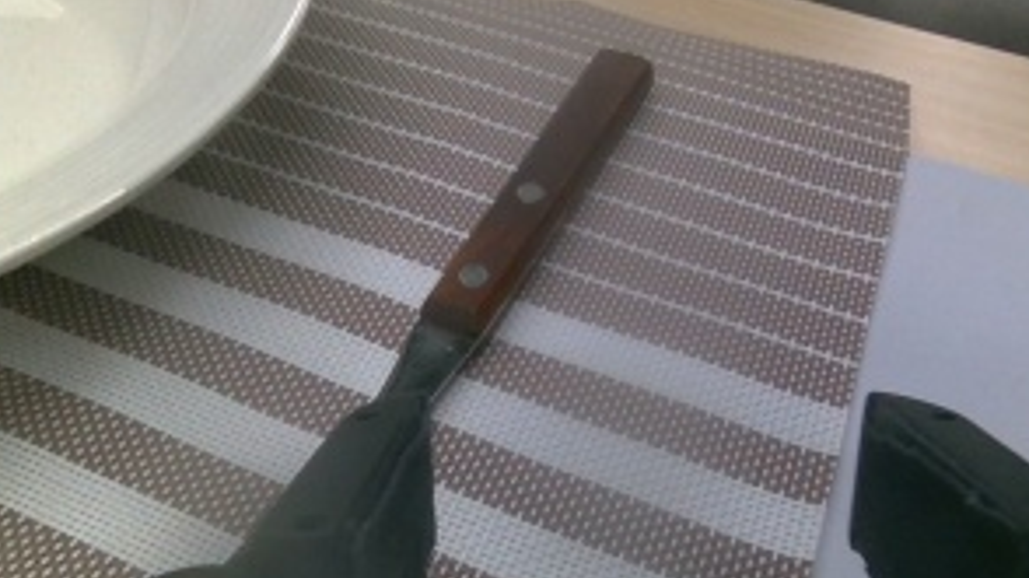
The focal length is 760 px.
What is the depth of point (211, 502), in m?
0.129
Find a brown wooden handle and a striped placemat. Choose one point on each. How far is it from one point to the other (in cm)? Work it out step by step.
Brown wooden handle: at (488, 267), depth ≈ 15.2 cm
Striped placemat: at (85, 415), depth ≈ 13.7 cm
Difference in the image plane ≈ 7.7 cm
Depth difference = 15.2 - 13.7 = 1.5 cm
Total distance = √(difference in the image plane² + depth difference²) = √(7.7² + 1.5²) = 7.8 cm
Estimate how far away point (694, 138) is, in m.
0.191
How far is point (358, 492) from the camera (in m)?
0.073
